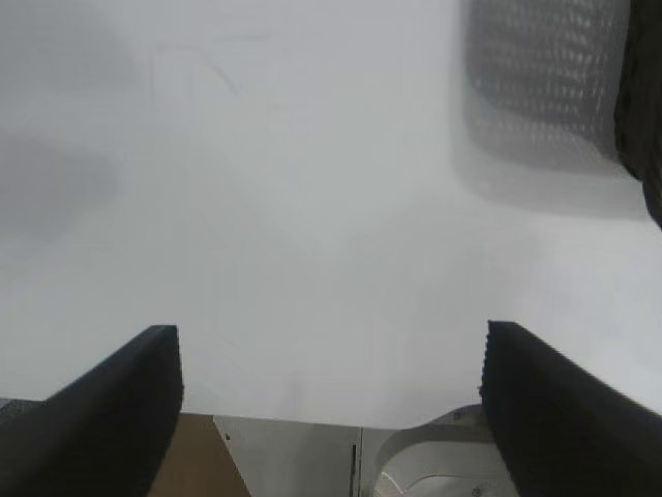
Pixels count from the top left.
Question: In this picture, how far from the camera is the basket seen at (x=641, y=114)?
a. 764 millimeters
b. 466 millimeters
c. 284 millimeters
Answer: c

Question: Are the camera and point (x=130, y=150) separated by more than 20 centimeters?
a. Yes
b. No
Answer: a

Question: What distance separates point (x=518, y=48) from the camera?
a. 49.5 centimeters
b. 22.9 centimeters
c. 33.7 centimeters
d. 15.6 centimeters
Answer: c

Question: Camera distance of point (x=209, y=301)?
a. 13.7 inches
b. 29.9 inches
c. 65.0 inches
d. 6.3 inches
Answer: a

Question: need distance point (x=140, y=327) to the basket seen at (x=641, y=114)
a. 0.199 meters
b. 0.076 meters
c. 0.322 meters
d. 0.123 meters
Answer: c

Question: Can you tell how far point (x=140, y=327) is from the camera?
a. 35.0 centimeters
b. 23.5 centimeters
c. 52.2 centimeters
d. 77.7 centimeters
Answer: a

